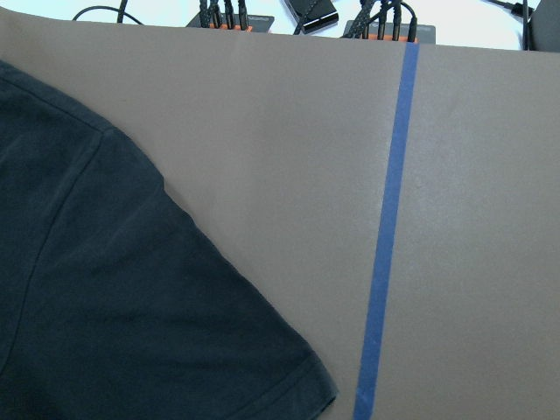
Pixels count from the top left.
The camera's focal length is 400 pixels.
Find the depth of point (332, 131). 290 mm
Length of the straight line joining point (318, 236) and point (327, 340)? 64 mm
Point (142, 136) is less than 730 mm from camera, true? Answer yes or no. yes
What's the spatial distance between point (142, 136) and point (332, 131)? 143 mm
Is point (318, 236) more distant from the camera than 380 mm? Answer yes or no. no
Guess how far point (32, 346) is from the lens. 249 mm
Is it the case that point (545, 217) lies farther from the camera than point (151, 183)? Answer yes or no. no
